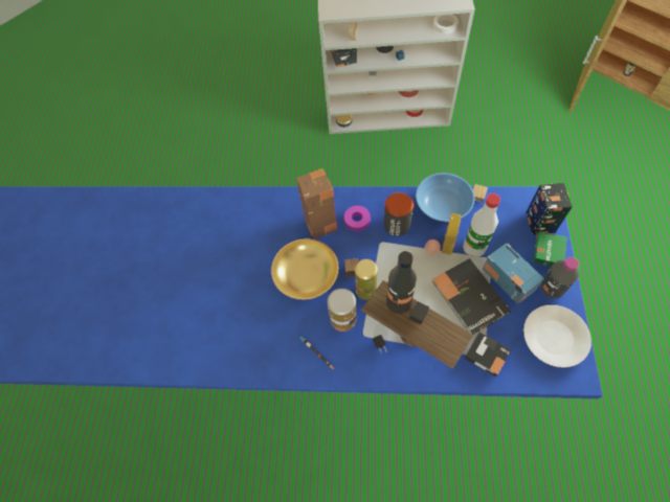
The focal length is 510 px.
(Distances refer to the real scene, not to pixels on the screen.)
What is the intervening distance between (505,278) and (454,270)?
0.126 m

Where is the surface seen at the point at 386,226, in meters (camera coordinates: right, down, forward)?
(0.140, -0.067, 1.382)

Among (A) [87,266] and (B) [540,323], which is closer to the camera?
(B) [540,323]

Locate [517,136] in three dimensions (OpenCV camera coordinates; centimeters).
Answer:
(92.3, -57.9, 258.4)

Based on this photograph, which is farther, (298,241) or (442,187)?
(442,187)

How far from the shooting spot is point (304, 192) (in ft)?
4.072

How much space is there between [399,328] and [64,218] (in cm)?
102.4

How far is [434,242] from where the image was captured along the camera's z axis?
4.406 feet

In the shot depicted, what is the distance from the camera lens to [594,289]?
85.68 inches

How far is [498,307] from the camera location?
1271 mm

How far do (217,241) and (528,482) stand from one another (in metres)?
1.402

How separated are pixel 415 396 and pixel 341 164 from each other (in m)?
1.181

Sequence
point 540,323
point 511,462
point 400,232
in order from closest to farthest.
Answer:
1. point 540,323
2. point 400,232
3. point 511,462

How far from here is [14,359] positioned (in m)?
1.293

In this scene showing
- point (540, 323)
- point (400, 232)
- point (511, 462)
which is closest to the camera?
point (540, 323)

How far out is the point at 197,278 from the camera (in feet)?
4.505

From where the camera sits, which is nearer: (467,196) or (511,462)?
(467,196)

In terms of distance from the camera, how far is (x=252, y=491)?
1.876m

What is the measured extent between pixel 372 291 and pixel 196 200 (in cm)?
59.9

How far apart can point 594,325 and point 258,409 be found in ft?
4.615

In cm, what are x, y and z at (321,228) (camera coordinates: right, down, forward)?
(-3.5, -6.1, 137.7)

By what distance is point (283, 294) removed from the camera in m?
1.338

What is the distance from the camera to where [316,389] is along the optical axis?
48.03 inches
